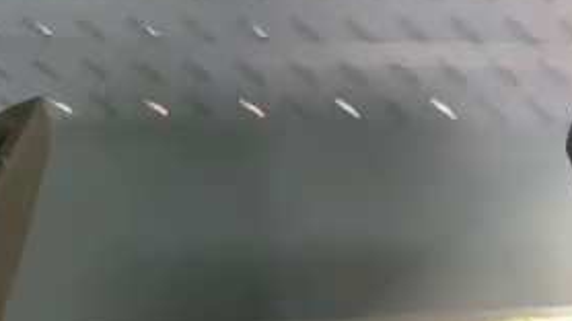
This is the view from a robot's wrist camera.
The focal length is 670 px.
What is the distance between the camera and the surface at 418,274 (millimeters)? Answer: Somewhere near 311 mm.
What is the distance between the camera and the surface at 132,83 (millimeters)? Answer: Somewhere near 342 mm.
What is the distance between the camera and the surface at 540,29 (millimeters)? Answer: Somewhere near 327 mm.
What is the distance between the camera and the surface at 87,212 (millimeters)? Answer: Somewhere near 326 mm.
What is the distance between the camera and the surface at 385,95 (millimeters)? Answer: Somewhere near 351 mm.
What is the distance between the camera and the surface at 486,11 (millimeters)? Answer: Somewhere near 319 mm.
